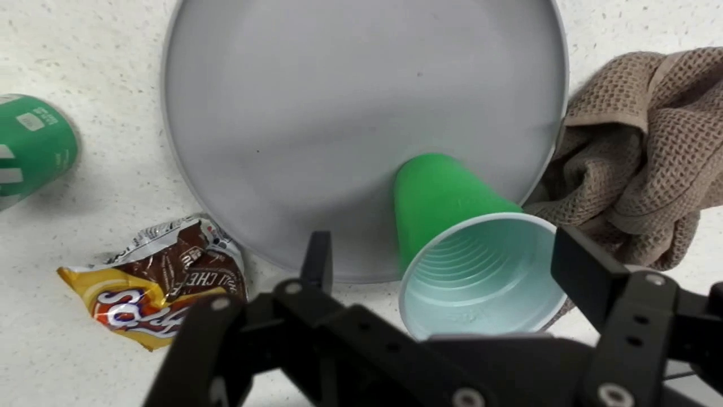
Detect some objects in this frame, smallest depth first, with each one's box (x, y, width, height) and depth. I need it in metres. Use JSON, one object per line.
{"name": "green can", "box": [0, 94, 79, 116], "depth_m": 0.236}
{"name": "green plastic cup", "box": [394, 154, 171, 186], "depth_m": 0.262}
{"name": "brown cloth towel", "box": [525, 48, 198, 222], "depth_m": 0.263}
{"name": "gray round tray", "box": [162, 0, 406, 283], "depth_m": 0.282}
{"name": "crumpled snack wrapper", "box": [57, 214, 191, 136], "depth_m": 0.300}

